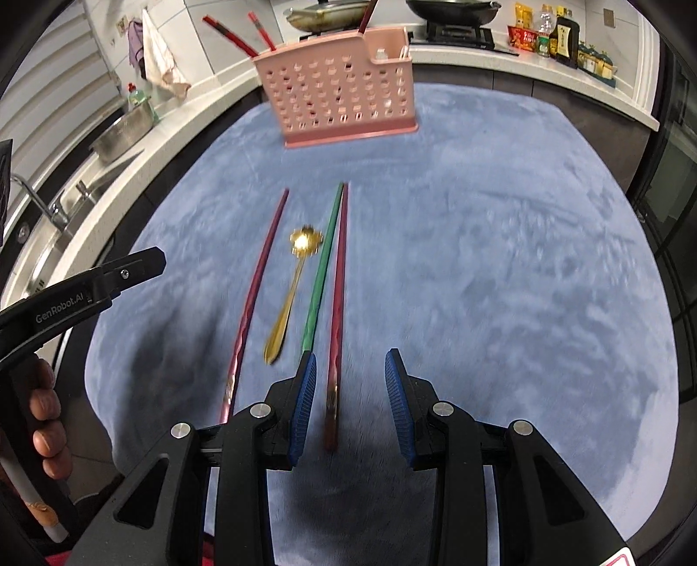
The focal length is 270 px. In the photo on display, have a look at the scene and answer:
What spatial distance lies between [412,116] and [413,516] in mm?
403

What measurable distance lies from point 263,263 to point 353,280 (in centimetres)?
8.5

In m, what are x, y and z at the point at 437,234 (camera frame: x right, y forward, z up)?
(0.072, 0.214, 0.049)

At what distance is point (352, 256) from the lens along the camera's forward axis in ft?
0.72

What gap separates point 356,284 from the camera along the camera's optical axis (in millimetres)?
205

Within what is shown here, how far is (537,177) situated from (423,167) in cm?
13.5

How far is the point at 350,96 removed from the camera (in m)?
0.26

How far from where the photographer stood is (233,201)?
11.73 inches

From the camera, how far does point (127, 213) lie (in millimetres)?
350

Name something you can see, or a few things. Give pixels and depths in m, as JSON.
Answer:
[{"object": "red chopstick", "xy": [337, 304], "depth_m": 0.196}, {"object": "desk", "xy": [500, 261], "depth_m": 0.189}, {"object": "pink holder", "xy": [340, 96], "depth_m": 0.263}]

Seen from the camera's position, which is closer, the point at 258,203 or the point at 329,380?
the point at 329,380

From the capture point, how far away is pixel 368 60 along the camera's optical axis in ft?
0.72

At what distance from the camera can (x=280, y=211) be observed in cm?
26.3

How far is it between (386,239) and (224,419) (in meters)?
0.19

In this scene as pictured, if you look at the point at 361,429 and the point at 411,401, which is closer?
the point at 411,401

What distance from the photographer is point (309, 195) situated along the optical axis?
0.27m

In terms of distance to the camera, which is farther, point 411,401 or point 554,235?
point 554,235

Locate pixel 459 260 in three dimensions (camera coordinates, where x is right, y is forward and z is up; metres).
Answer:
(0.085, 0.197, 0.025)
